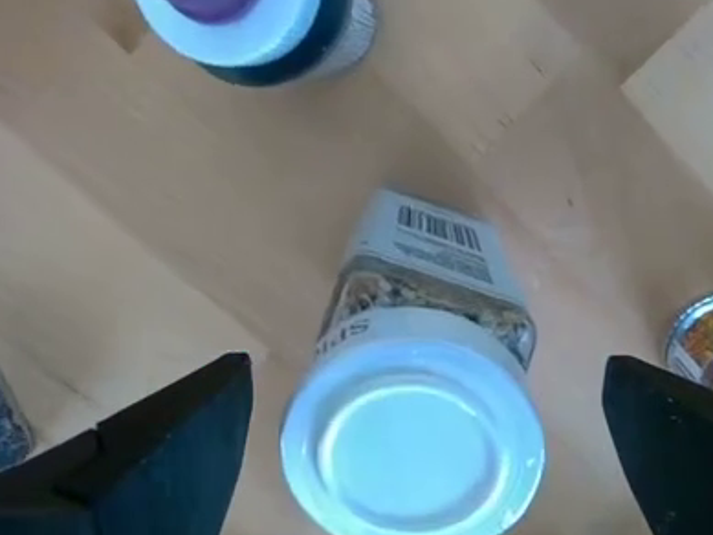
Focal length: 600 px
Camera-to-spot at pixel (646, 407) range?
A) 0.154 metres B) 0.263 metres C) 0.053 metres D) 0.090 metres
D
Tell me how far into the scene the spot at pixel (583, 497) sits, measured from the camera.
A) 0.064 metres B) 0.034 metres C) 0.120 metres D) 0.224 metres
D
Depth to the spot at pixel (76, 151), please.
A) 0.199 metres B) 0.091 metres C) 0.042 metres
A
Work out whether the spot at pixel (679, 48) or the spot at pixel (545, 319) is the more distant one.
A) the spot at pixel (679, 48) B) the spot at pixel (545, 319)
B
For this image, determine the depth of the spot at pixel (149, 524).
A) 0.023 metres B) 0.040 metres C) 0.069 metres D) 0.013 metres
C
